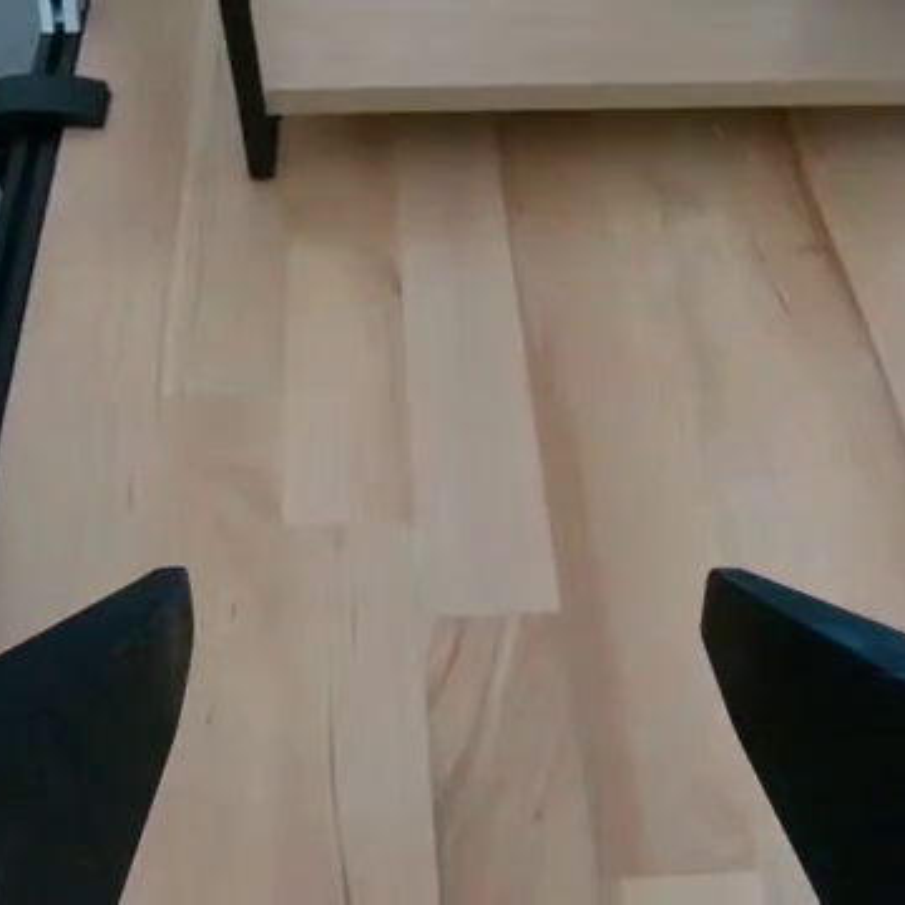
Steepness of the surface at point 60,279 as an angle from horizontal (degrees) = 0
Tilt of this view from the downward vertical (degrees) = 29
